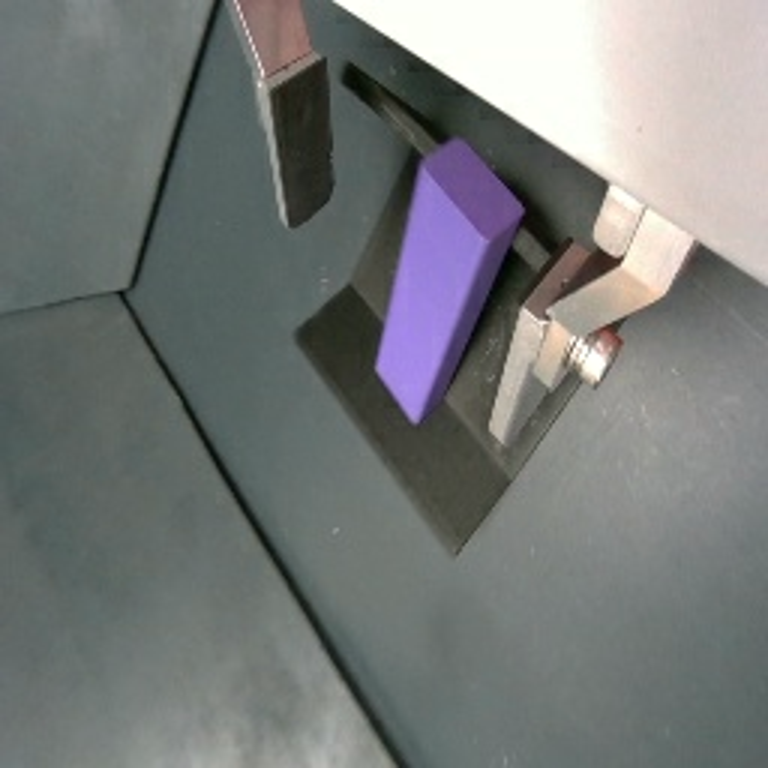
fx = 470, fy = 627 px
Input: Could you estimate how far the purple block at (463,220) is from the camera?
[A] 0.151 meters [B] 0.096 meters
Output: A
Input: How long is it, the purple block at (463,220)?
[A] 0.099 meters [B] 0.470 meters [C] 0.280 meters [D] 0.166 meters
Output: A
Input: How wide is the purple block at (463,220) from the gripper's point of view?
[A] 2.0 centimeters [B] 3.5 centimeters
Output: B
